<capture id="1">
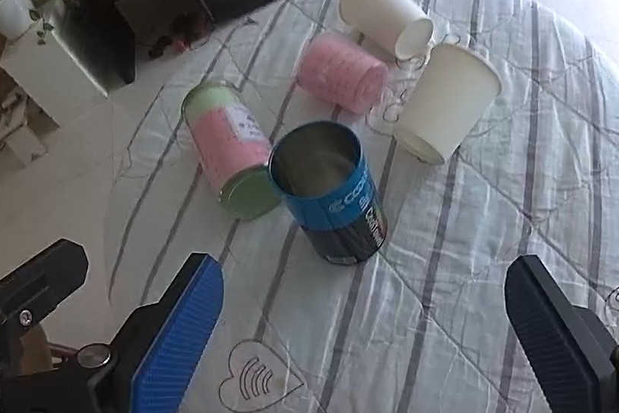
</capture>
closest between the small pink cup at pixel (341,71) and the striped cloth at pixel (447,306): the striped cloth
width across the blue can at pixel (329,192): 6.2cm
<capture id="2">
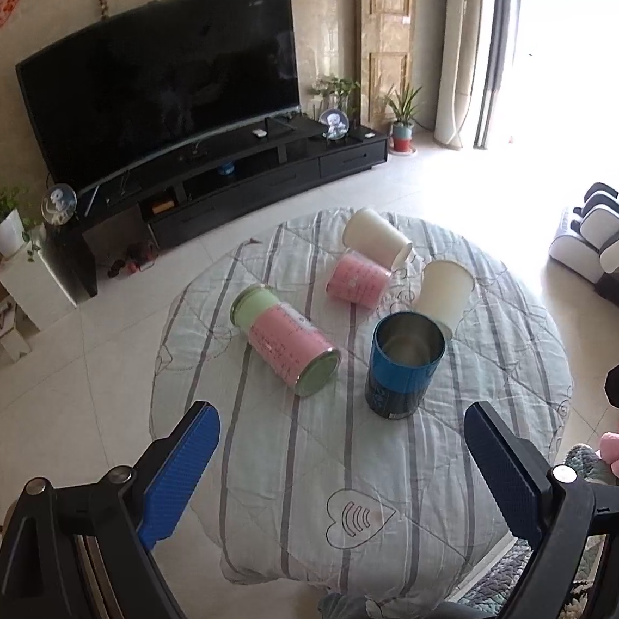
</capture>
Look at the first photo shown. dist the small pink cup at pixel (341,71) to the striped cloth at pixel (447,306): 23.2cm
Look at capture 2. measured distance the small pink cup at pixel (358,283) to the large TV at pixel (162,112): 161.0cm
